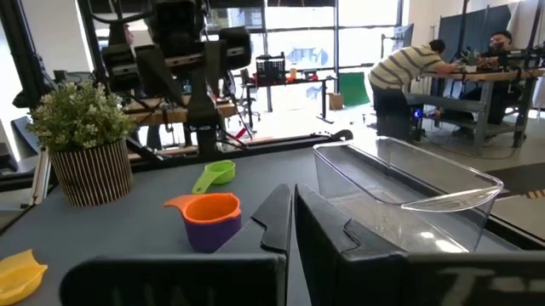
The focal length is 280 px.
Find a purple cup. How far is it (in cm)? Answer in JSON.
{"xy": [209, 232], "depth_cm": 36.1}
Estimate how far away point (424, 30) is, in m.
4.028
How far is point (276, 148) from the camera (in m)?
0.776
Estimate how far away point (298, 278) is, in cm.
33.0
